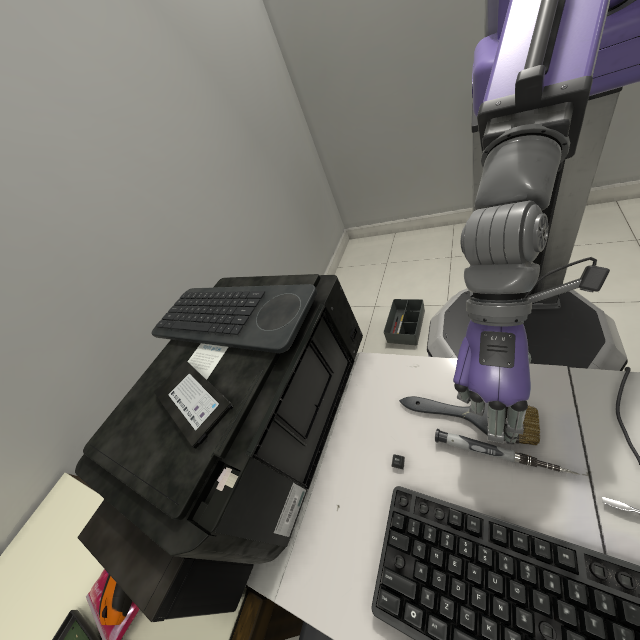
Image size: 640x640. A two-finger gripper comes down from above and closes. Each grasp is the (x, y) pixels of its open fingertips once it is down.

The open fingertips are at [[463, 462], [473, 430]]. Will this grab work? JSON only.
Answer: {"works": true}

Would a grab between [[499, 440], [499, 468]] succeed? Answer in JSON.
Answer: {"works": true}

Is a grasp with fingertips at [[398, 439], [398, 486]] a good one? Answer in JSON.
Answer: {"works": true}

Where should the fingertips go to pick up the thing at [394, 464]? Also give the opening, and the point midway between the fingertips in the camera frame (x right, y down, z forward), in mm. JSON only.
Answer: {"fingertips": [[397, 440], [399, 484]], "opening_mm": 62, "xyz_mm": [118, 213, 418]}

